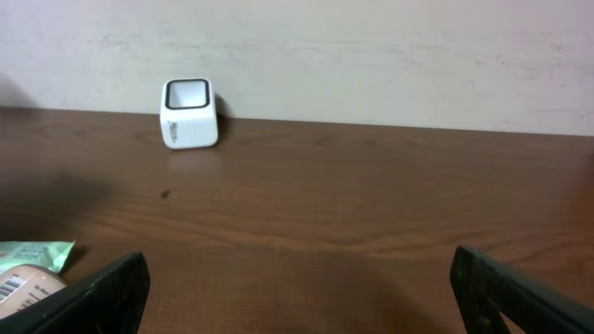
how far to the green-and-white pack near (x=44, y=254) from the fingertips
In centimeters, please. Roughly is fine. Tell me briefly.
The green-and-white pack near (x=44, y=254) sits 30 centimeters from the gripper's fingertips.
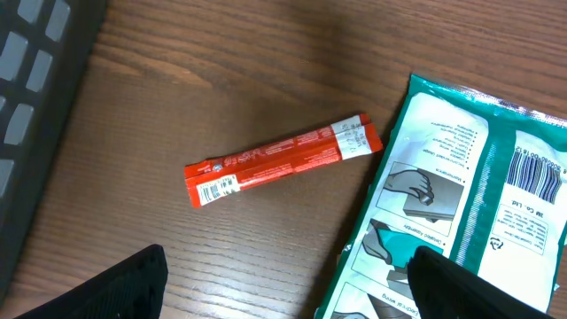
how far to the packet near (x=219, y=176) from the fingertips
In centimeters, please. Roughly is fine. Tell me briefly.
The packet near (x=219, y=176) sits 14 centimeters from the gripper's fingertips.
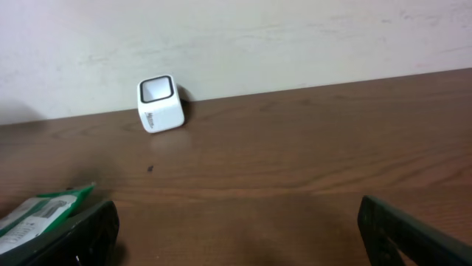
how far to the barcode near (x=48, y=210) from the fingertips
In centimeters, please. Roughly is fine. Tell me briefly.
The barcode near (x=48, y=210) sits 32 centimeters from the gripper's fingertips.
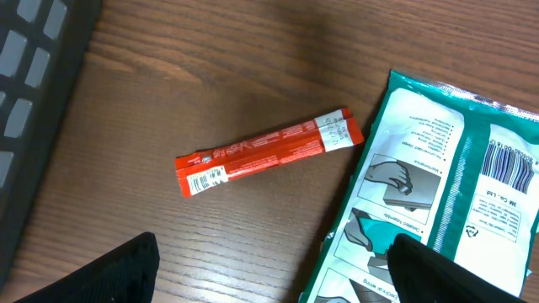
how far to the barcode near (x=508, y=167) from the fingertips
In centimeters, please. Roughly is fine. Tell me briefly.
The barcode near (x=508, y=167) sits 21 centimeters from the gripper's fingertips.
